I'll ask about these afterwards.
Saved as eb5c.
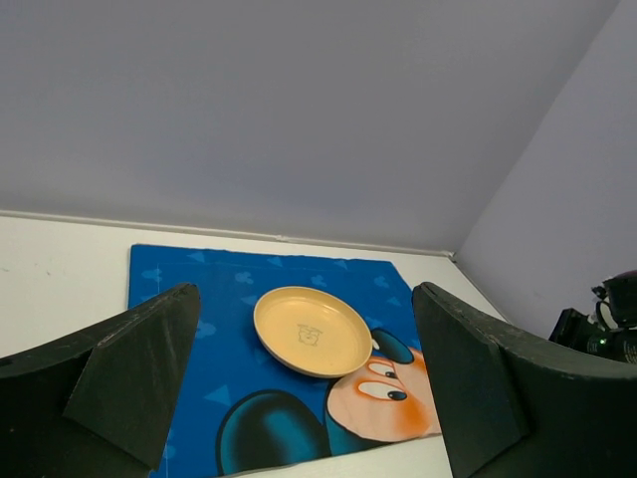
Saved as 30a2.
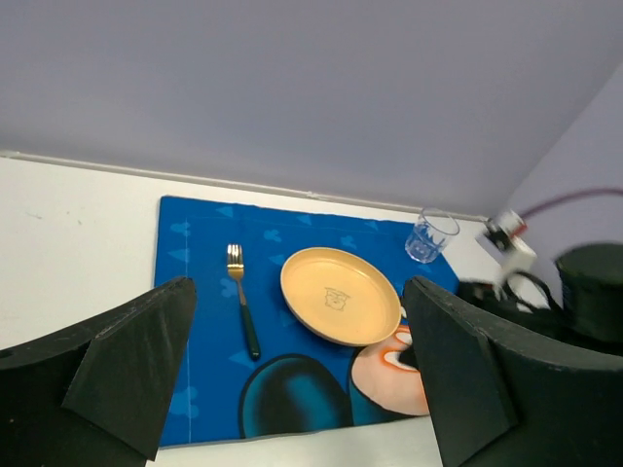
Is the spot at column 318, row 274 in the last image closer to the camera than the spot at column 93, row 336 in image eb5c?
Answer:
No
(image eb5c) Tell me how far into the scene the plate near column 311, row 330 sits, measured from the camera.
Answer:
Around 0.65 m
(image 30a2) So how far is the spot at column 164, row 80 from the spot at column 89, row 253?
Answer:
Around 0.30 m
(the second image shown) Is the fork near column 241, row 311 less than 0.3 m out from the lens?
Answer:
No
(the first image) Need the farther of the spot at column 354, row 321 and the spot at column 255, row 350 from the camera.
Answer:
The spot at column 354, row 321
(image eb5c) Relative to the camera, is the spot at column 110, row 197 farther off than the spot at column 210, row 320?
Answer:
Yes
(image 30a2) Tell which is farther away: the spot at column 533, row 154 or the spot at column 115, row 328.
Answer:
The spot at column 533, row 154
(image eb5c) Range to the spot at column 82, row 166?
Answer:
Around 0.65 m
